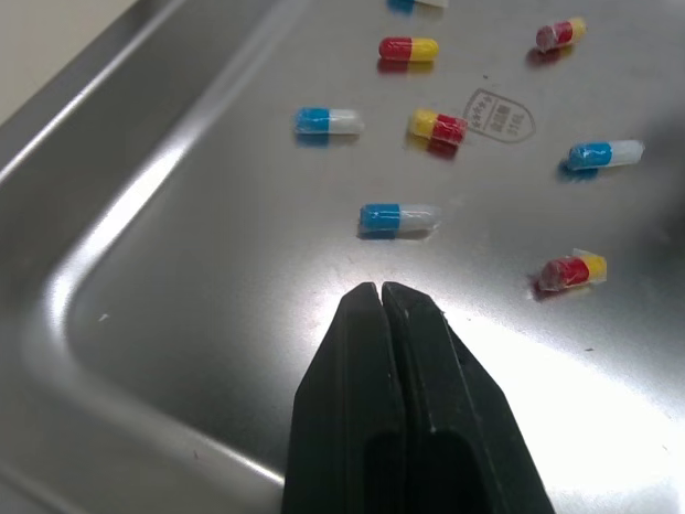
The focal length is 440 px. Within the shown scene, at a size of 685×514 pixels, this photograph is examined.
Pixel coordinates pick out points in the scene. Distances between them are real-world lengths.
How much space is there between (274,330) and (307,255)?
22 millimetres

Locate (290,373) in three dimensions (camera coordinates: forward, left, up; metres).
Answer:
(0.100, 0.012, -0.027)

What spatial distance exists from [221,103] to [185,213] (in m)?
0.04

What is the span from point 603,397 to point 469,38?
0.12 metres

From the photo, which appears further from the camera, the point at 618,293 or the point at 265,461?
the point at 618,293

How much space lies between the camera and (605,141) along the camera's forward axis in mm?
137

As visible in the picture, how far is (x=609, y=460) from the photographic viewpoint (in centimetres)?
9.7

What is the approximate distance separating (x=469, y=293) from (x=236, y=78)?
3.84 inches

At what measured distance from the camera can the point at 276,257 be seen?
0.372 ft

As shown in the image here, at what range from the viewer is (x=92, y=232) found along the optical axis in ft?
0.36

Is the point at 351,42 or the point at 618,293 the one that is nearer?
the point at 618,293

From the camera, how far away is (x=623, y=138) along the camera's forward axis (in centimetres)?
13.8

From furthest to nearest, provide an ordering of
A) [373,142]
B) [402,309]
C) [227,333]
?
[373,142], [227,333], [402,309]

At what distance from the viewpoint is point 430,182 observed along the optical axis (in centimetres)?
12.7

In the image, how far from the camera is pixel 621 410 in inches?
4.00

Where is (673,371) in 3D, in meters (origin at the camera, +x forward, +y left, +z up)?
(0.105, -0.081, -0.028)

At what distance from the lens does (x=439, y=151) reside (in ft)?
0.43

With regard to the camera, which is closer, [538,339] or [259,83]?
[538,339]

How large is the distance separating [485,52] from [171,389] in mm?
146

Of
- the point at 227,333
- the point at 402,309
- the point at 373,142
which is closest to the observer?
the point at 402,309

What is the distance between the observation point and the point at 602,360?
0.347 feet

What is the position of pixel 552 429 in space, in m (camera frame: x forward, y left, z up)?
(0.099, -0.048, -0.040)

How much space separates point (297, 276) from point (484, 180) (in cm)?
6.3
